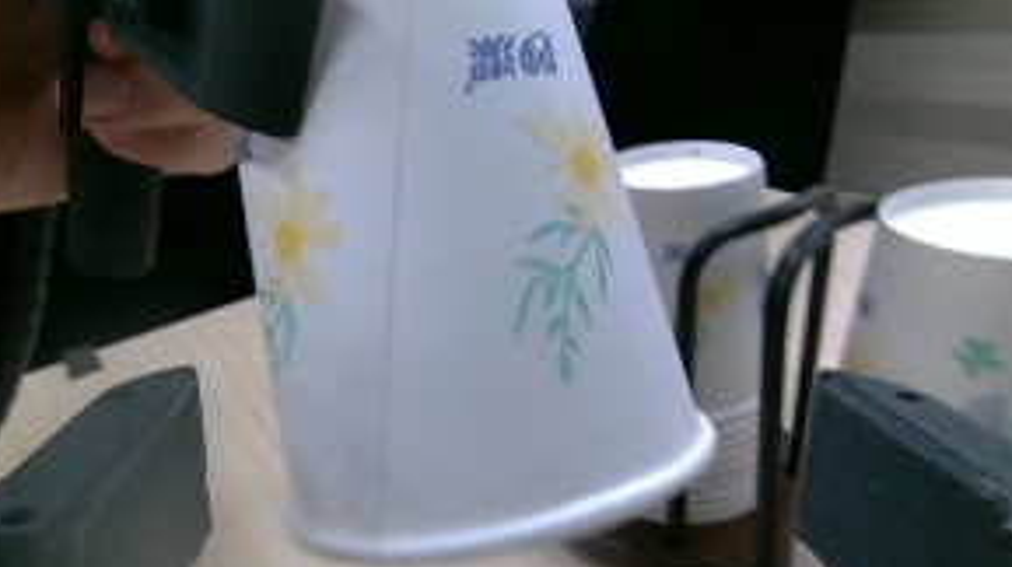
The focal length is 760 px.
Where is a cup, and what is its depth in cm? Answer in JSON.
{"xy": [491, 421], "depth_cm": 10.4}
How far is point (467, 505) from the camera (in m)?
0.104
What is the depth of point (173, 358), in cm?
48.8
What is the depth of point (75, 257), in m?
0.217
